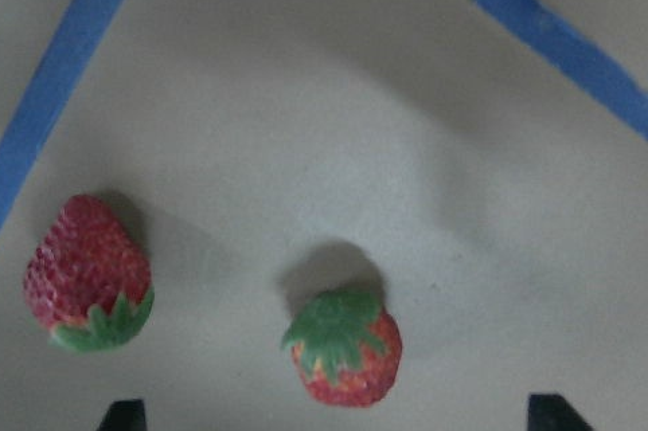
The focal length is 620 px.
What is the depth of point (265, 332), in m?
0.19
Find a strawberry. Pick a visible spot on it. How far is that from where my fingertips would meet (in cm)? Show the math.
Where the fingertips would meet: at (333, 412), depth ≈ 16.0 cm
Strawberry: at (88, 289), depth ≈ 15.1 cm
Ahead = object depth − fingertip depth = 15.1 − 16.0 = -0.9 cm
Right of the fingertips ≈ -6.0 cm
Down from the fingertips ≈ -3.3 cm
Total distance = √(ahead² + right² + down²) = √((-0.9)² + (-6.0)² + (-3.3)²) = 6.9 cm
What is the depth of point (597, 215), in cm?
17.1
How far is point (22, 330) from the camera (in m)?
0.19
